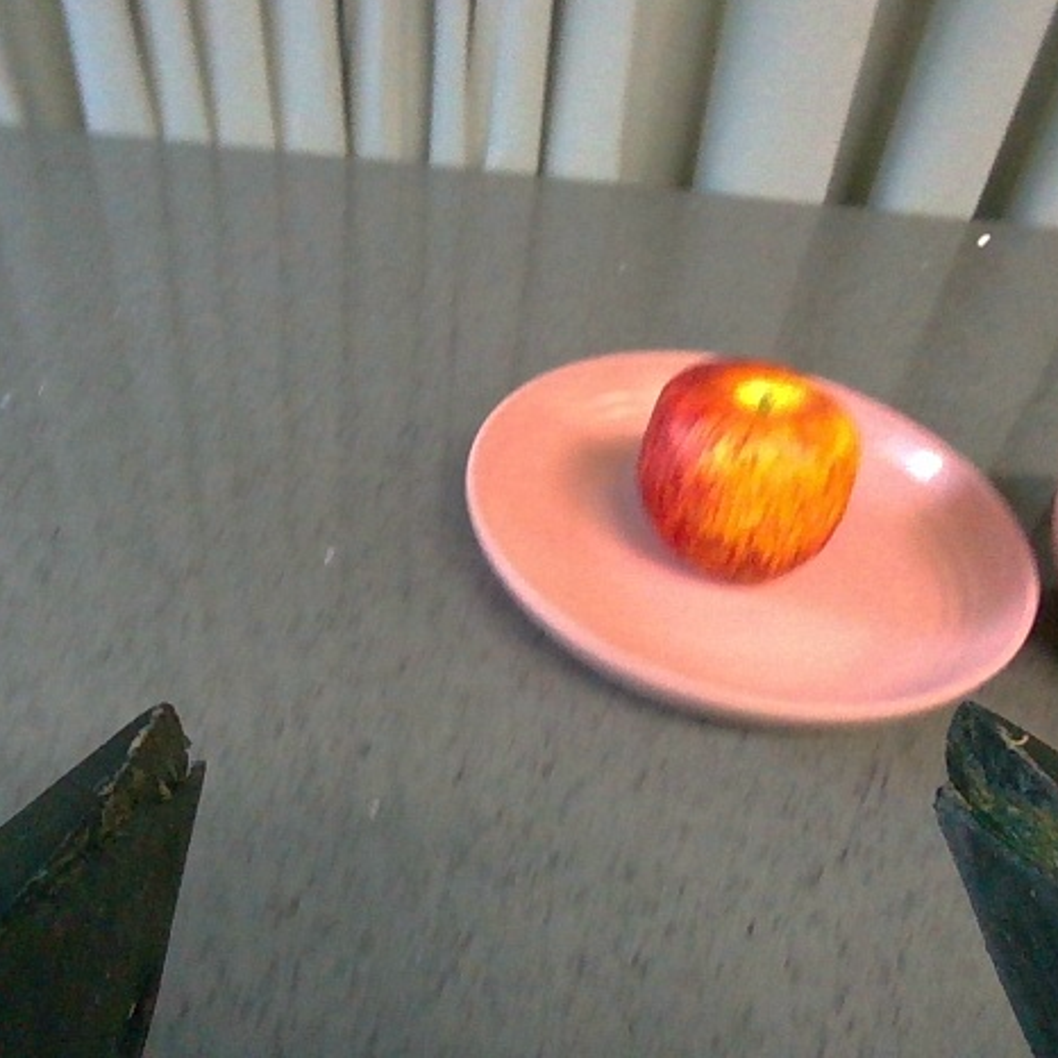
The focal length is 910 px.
* **the apple grasp width (cm):** 6.8
* **the apple distance from lens (cm):** 27.5
